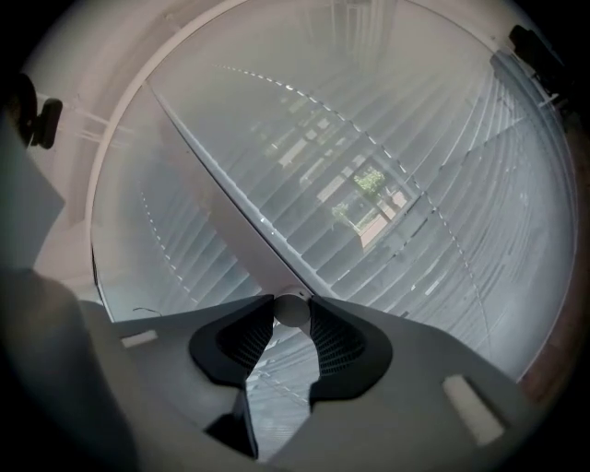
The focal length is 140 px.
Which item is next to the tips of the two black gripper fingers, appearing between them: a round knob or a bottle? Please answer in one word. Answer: Knob
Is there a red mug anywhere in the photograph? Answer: No, there is not.
What's the distance to the small round white knob at (292, 310) from the camera position? [inches] Leave out the unit. Answer: 3.8
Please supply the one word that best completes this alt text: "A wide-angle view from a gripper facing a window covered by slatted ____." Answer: Blinds
